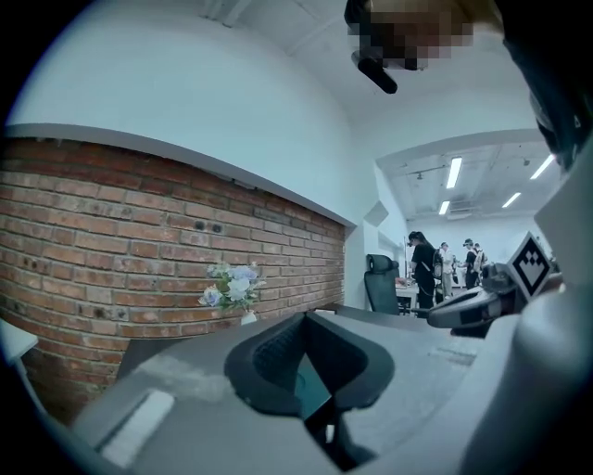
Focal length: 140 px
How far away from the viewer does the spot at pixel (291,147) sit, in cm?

around 67.1 cm

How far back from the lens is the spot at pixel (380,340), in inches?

around 2.3 in

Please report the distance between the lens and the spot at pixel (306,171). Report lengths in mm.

around 742 mm

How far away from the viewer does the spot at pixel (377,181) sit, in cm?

around 113.0 cm

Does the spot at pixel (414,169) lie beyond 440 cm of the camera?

no

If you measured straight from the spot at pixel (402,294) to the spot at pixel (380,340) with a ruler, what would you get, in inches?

around 73.5 in

